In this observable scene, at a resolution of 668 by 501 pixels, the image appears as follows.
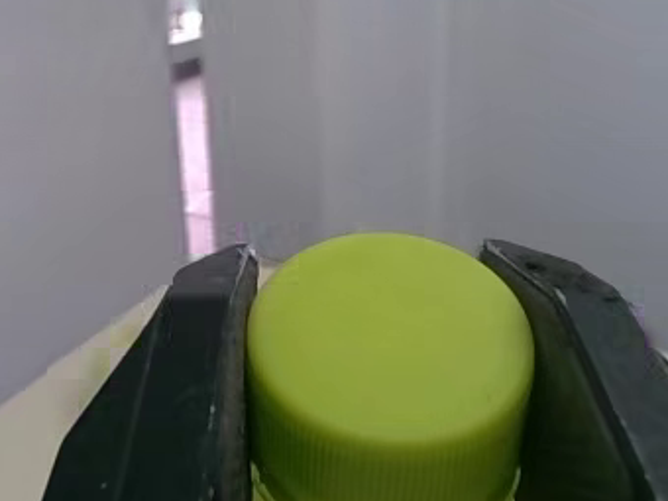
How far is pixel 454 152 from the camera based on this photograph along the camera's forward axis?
945 mm

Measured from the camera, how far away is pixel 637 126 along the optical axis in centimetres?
87.5

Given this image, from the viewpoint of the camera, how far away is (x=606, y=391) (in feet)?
0.220

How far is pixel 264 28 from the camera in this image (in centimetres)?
93.0

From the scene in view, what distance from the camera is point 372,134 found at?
95.9cm

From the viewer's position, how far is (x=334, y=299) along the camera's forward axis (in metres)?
0.084

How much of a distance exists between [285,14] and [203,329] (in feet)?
2.914

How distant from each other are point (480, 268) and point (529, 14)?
2.747ft

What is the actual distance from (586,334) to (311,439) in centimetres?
2.8

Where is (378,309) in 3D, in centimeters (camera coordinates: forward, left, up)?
(8.3, -0.5, -0.6)

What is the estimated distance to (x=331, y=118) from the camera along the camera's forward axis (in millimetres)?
962

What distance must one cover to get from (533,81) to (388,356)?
861mm

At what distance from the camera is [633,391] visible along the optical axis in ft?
0.222

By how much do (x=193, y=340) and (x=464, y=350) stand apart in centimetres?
2.7

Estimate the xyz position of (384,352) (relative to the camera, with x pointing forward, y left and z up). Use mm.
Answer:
(78, -5, -10)

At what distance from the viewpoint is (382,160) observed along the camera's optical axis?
0.973 m

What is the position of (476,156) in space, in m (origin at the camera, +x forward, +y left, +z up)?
(0.940, -0.172, 0.116)

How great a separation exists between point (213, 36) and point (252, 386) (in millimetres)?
936
